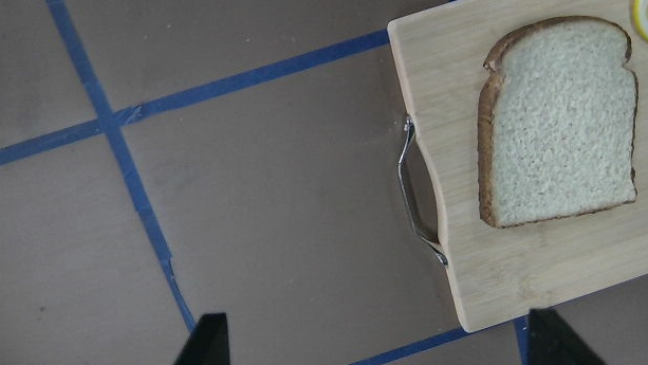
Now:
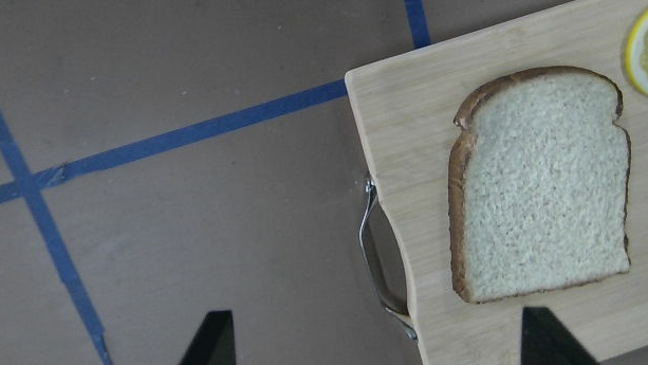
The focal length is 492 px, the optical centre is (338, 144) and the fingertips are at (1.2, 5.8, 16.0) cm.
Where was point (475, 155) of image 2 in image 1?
[502, 94]
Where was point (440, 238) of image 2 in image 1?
[469, 171]
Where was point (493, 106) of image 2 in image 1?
[519, 50]
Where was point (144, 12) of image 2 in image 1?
out of view
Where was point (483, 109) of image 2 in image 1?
[511, 52]
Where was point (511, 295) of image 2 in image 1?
[531, 221]
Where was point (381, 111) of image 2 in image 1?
[420, 56]
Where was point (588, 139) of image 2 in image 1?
[601, 80]
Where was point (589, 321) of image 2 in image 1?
[598, 249]
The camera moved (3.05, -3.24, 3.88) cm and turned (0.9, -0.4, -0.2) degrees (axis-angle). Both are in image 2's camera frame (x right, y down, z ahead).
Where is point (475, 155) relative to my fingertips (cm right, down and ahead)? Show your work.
In image 1: (502, 94)
Lens distortion: small
With the camera's turn undone = (502, 94) rotated by (-0.9, 0.4, 0.2) degrees = (506, 102)
Shift in y = 102 - 155 = -53 px
Pixels from centre = 102 - 144 = -42 px
Depth = (focal length * move down - pixels from centre * move ahead) / shift = (492 * (-3.24) - (-42) * 3.88) / (-53) = (-1594.08 - (-162.96)) / (-53) = -1431.12 / (-53) = 27.0 cm
Right of the camera = (x - centre x) * depth / focal length = (475 - 338) * 27.0 / 492 = 7.5 cm
Down from the camera = (y - centre y) * depth / focal length = (155 - 144) * 27.0 / 492 = 0.6 cm
Offset = (right, down, depth) - fingertips = (7.5, 0.6, 27.0) - (1.2, 5.8, 16.0) = (6.3, -5.2, 11.0) cm
Would the fingertips close on that exact spot? no
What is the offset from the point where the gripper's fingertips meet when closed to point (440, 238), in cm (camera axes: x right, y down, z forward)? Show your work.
In image 1: (469, 171)
Lens distortion: small
With the camera's turn undone = (469, 171) rotated by (-0.9, 0.4, 0.2) degrees = (473, 179)
Shift in y = 179 - 238 = -59 px
Pixels from centre = 179 - 144 = 35 px
Depth = (focal length * move down - pixels from centre * move ahead) / shift = (492 * (-3.24) - 35 * 3.88) / (-59) = (-1594.08 - 135.8) / (-59) = -1729.88 / (-59) = 29.3 cm
Right of the camera = (x - centre x) * depth / focal length = (440 - 338) * 29.3 / 492 = 6.1 cm
Down from the camera = (y - centre y) * depth / focal length = (238 - 144) * 29.3 / 492 = 5.6 cm
Offset = (right, down, depth) - fingertips = (6.1, 5.6, 29.3) - (1.2, 5.8, 16.0) = (4.9, -0.2, 13.3) cm
Would the fingertips close on that exact spot? no
